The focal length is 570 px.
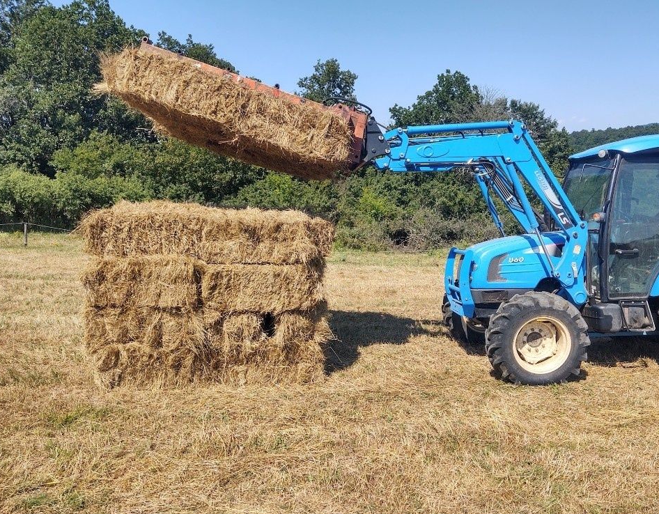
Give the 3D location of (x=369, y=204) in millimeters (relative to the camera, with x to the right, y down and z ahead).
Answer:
(1615, -2119, 23075)

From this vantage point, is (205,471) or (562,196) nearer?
(205,471)

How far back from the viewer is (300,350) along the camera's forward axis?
19.8 ft

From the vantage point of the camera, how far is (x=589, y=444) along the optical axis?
4466mm

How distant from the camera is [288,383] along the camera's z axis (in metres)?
5.99

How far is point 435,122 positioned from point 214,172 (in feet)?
44.0

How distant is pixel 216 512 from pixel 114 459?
1.06m

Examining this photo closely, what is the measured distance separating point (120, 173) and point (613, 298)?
78.1 feet

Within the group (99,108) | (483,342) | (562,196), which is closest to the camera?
(562,196)

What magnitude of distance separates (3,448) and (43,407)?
2.66 ft

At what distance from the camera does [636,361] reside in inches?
267

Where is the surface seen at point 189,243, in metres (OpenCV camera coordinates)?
(-1.39, -0.14, 5.74)

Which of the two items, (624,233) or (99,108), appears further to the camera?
(99,108)

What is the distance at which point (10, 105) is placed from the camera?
2965 centimetres

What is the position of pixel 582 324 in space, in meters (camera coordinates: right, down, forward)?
(2.59, 0.69, 5.86)

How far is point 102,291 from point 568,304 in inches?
185

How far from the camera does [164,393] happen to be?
5.59 meters

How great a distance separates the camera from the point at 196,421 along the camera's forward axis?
15.9 ft

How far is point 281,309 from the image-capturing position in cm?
585

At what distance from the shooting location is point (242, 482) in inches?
152

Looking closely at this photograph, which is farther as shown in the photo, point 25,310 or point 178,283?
point 25,310

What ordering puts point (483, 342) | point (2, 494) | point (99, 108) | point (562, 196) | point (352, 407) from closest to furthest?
1. point (2, 494)
2. point (352, 407)
3. point (562, 196)
4. point (483, 342)
5. point (99, 108)

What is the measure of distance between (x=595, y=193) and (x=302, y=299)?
11.6ft
